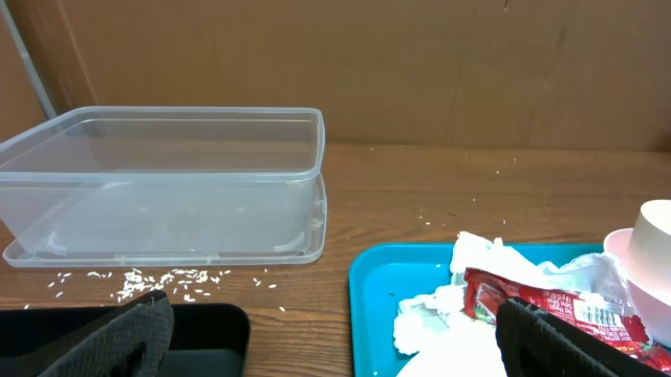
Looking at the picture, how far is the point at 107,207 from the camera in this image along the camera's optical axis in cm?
31.6

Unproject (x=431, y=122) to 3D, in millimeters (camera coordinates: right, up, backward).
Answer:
(164, 119, -595)

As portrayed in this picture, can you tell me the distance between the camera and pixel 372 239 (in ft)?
1.28

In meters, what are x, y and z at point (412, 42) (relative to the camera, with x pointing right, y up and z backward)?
(0.117, 0.230, -0.527)

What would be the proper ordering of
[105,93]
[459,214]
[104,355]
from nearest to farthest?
[104,355]
[459,214]
[105,93]

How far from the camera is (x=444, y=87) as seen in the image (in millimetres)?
564

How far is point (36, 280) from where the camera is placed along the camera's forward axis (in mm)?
322

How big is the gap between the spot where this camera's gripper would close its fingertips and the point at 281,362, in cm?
19.8

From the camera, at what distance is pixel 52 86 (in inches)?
22.50

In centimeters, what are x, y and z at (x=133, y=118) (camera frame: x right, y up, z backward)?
(-26.2, 9.2, -43.5)

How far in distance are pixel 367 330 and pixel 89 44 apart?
23.79 inches

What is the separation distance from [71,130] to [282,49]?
30.6 centimetres

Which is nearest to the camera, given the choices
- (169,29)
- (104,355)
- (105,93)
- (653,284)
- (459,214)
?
(104,355)

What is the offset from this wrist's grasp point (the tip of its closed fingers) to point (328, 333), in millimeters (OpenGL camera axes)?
(-6, -86, -189)

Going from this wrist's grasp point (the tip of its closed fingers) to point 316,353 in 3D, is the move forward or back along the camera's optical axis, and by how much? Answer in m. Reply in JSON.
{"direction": "forward", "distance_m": 0.173}

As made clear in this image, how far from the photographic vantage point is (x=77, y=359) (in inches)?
2.42

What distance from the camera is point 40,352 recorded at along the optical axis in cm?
6.0

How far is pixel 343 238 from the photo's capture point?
39.2 centimetres

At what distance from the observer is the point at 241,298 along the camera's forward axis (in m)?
0.31

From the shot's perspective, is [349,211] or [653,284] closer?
[653,284]

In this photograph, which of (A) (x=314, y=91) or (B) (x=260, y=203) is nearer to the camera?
(B) (x=260, y=203)

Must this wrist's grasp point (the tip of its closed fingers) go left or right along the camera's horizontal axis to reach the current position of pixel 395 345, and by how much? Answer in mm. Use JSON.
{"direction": "right", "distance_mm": 47}

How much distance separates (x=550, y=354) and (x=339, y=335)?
0.23 metres

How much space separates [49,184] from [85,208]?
0.112 ft

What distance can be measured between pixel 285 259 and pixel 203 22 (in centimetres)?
40.0

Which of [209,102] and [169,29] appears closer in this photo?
[169,29]

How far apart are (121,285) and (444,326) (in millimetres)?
297
